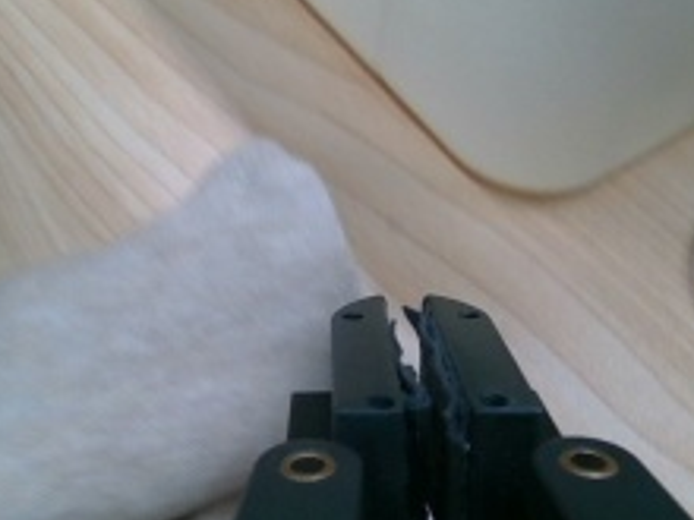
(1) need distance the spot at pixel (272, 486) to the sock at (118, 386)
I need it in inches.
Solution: 2 in.
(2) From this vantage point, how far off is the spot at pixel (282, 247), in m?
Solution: 0.10 m.
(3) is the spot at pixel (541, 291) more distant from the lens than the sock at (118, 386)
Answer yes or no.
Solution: Yes.
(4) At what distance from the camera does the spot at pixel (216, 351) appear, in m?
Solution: 0.09 m.
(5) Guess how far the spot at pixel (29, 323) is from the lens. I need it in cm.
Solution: 11 cm.
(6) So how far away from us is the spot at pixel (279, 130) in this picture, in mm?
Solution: 171 mm.
